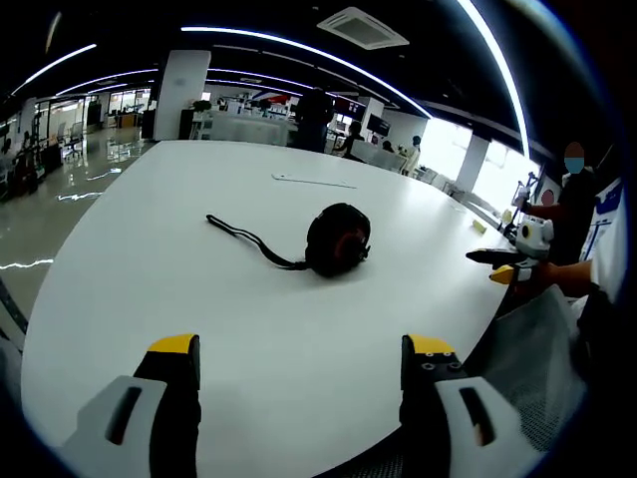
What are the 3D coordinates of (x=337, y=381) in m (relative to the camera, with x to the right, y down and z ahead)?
(0.018, 0.125, 0.155)

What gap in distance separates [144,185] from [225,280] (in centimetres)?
35.4

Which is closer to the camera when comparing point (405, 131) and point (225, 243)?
point (225, 243)

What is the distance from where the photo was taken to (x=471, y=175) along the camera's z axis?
4.392m

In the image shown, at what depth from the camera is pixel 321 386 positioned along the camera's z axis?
0.485 ft

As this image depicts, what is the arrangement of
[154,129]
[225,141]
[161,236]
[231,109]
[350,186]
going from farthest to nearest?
[231,109] → [154,129] → [225,141] → [350,186] → [161,236]

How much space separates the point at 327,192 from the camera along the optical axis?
1.903 feet

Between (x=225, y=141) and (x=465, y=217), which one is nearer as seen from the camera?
(x=225, y=141)

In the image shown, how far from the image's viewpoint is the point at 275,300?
217 millimetres

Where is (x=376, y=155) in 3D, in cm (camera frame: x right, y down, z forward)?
(64.3, -92.5, 214.6)

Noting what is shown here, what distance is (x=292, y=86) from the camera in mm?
5314

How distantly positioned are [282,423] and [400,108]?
7700 mm

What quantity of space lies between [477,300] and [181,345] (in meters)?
0.470

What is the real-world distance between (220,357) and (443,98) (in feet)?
20.738

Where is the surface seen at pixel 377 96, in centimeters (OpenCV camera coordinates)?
(192.1, -456.5, 545.6)

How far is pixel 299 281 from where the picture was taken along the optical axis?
0.253 m

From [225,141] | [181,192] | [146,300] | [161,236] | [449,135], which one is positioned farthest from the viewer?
[449,135]

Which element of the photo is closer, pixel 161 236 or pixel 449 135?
pixel 161 236

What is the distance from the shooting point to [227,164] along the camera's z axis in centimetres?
58.4

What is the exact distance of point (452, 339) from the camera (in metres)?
0.225

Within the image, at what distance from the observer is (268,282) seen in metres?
0.237

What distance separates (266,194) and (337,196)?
21.0 cm

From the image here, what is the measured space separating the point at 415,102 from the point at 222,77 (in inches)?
222.79
